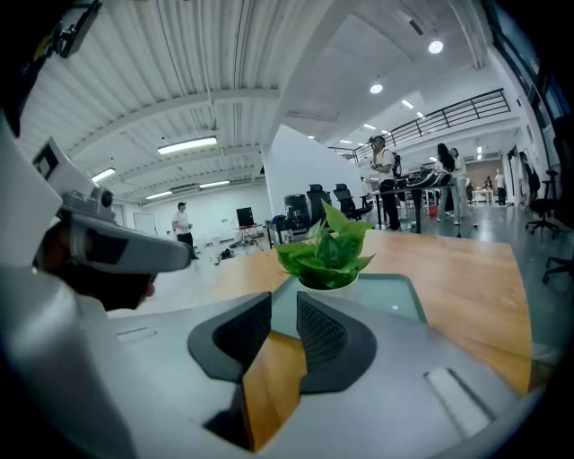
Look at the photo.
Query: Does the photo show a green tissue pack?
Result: no
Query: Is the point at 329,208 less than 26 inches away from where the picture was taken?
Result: yes
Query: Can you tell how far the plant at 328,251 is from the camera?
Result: 9.2 inches
